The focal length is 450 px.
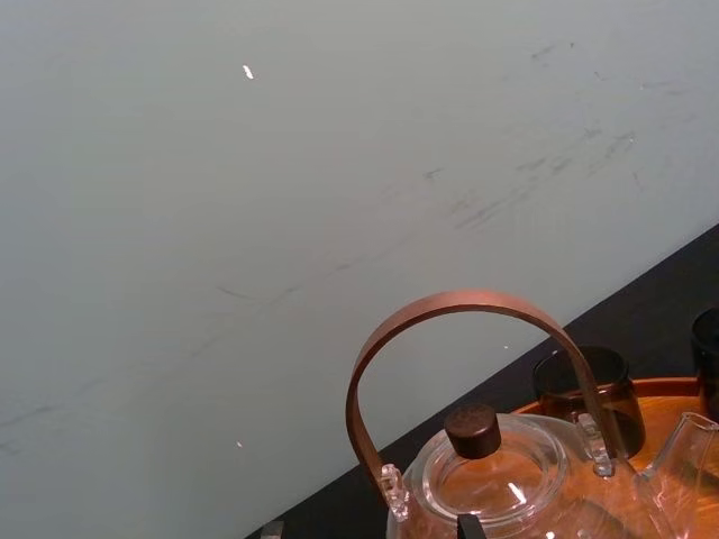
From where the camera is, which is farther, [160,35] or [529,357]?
[529,357]

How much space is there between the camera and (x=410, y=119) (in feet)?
1.37

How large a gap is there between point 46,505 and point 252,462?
195 mm

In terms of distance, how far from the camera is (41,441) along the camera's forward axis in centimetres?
40.9

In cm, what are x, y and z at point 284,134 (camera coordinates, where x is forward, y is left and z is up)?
(39.2, 6.9, 11.9)

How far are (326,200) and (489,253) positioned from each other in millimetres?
185

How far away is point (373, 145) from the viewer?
0.41m

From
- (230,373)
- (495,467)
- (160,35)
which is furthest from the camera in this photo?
(230,373)

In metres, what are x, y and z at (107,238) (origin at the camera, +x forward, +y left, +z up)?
(0.378, 0.219, 0.027)

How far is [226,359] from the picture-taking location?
43.1 centimetres

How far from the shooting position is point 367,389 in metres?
0.47

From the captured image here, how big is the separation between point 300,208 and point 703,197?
495 mm

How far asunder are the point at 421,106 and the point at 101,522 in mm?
518

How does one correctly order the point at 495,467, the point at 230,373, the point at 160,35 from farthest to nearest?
the point at 230,373 > the point at 160,35 > the point at 495,467

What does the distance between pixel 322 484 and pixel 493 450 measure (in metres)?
0.35

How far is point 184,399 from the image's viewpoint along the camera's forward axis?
0.43 metres

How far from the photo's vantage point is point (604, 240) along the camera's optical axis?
51.4cm

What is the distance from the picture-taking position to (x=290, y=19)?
0.37 m

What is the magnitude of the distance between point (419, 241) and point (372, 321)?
0.10 metres

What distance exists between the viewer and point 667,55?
0.47 m

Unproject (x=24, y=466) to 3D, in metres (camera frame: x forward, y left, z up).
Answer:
(0.411, 0.316, -0.184)

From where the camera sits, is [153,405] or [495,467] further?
[153,405]

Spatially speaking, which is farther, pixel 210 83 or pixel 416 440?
pixel 416 440
